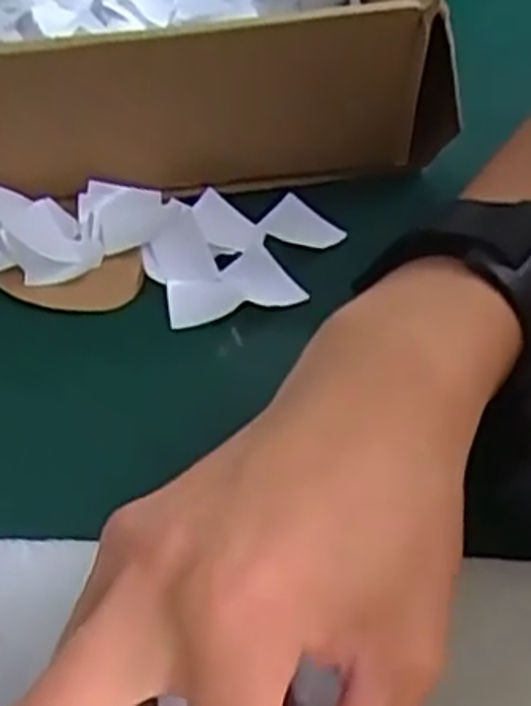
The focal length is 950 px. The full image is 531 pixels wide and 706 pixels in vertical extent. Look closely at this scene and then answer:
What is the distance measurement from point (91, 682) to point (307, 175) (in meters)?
0.249

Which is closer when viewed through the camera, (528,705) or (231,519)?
(231,519)

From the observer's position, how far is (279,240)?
0.369 metres

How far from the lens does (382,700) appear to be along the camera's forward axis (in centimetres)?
20.1

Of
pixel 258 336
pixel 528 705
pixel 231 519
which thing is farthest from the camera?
pixel 258 336

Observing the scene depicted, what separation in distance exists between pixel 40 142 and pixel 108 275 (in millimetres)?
57

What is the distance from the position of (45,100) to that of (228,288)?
93 millimetres

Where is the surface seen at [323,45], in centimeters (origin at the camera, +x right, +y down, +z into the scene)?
(2.0, -10.7, 34.4)

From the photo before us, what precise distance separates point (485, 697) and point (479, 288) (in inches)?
4.34

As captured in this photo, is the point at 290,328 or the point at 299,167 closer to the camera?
the point at 290,328

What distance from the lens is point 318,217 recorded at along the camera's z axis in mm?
376

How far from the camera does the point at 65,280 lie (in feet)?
1.162

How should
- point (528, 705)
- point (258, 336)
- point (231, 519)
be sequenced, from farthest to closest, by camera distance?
1. point (258, 336)
2. point (528, 705)
3. point (231, 519)

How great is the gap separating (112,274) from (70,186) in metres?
0.049

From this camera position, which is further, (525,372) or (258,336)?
(258,336)

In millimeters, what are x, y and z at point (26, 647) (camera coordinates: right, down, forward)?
(-67, 82, 259)

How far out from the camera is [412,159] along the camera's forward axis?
398mm

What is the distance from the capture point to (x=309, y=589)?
0.193 metres

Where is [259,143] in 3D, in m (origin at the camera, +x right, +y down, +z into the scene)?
(-0.002, -0.080, 0.376)

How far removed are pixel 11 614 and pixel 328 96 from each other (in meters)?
0.216

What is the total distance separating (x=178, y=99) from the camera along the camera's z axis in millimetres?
355

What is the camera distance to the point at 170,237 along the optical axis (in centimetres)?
36.5

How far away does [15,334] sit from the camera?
0.348 m
